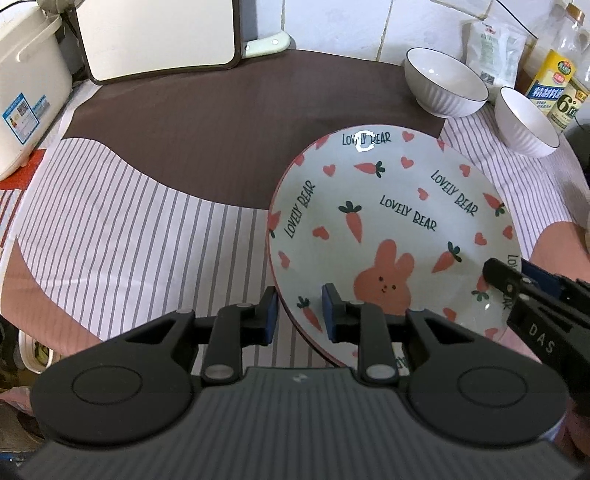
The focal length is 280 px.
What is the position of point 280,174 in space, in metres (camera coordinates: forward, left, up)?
(0.246, 0.015, 0.049)

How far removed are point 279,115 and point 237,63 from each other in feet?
0.420

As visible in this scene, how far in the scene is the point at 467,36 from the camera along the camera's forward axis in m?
0.284

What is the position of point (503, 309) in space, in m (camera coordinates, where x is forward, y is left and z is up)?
(0.152, -0.150, -0.058)

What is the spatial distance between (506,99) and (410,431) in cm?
44.6

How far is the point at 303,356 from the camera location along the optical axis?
17.8 centimetres

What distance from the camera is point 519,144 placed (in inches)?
10.57

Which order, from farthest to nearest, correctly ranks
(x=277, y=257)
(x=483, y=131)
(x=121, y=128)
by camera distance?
(x=483, y=131) → (x=121, y=128) → (x=277, y=257)

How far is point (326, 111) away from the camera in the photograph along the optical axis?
28.9cm

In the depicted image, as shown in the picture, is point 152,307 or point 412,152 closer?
point 152,307

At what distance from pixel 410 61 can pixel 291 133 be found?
0.195 metres

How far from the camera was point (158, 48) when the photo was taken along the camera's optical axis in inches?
11.44

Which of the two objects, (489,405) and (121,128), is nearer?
(489,405)

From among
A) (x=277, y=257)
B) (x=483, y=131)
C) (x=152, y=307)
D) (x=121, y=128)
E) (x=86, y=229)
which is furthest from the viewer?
(x=483, y=131)

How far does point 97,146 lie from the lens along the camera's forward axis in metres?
0.257

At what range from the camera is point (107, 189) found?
0.232 m

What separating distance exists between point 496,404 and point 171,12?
44.1cm

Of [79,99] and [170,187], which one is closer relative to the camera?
[170,187]

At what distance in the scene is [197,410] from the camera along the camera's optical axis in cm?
4.6

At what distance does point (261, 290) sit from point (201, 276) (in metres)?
0.048

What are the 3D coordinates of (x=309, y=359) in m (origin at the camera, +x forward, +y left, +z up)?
(0.177, -0.009, -0.091)

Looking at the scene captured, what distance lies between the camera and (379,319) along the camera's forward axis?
0.292ft

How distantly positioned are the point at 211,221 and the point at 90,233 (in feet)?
0.420
